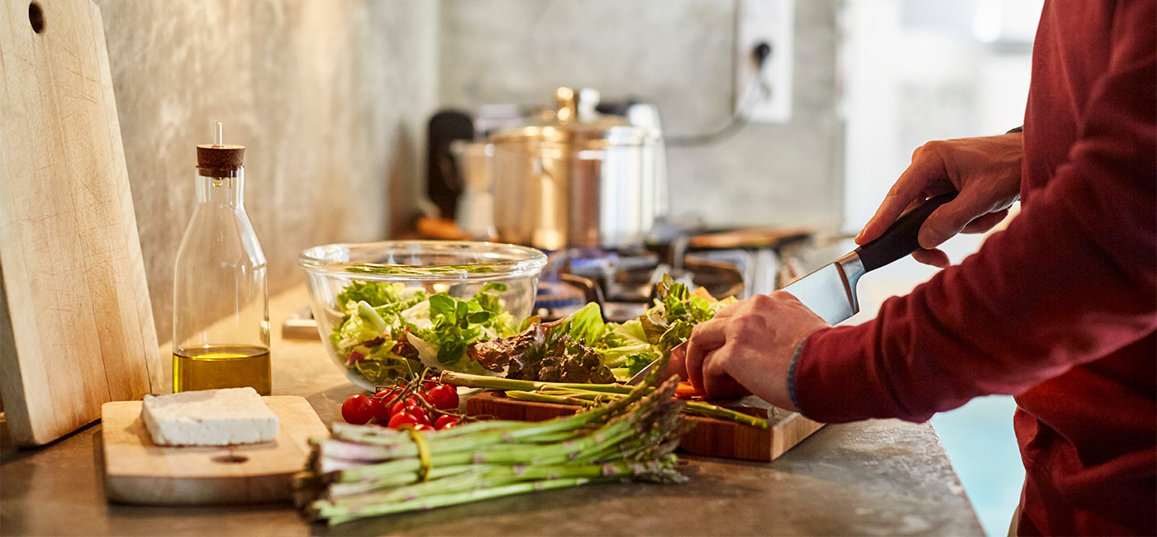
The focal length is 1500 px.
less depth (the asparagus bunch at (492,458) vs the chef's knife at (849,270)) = the asparagus bunch
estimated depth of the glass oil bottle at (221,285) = 1.28 meters
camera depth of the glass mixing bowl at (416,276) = 1.31 meters
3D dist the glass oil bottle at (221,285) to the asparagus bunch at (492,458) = 0.35 meters
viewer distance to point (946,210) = 1.24 meters
